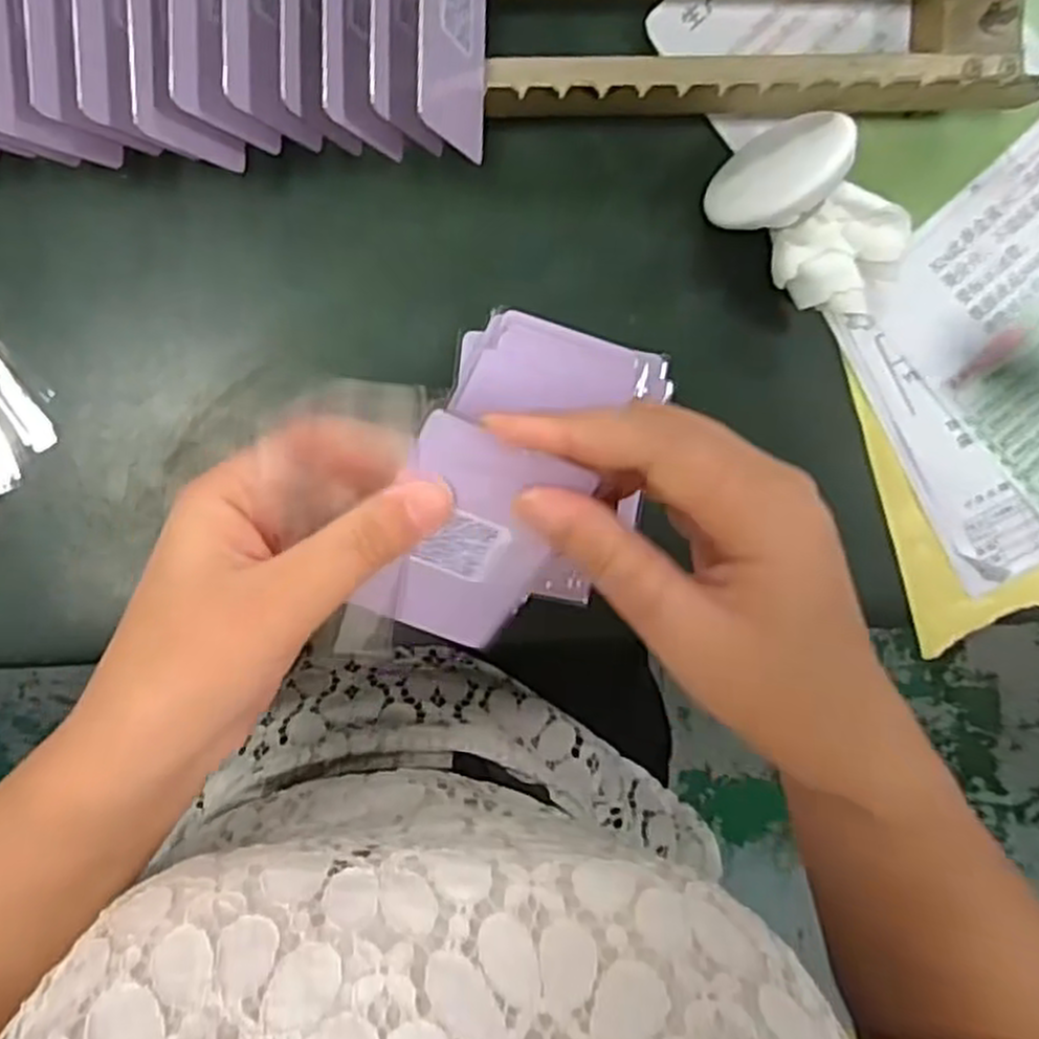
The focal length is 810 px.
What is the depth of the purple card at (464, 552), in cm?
25.7
